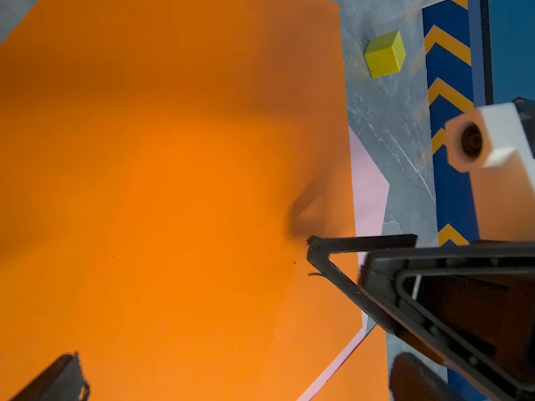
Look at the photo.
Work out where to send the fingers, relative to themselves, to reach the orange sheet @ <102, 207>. left by 6.1 cm, up by 1.5 cm and forward by 6.3 cm
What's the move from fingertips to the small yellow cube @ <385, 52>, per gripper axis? right by 15.1 cm, up by 5.4 cm and forward by 29.3 cm
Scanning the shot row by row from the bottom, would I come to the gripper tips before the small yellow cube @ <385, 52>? yes
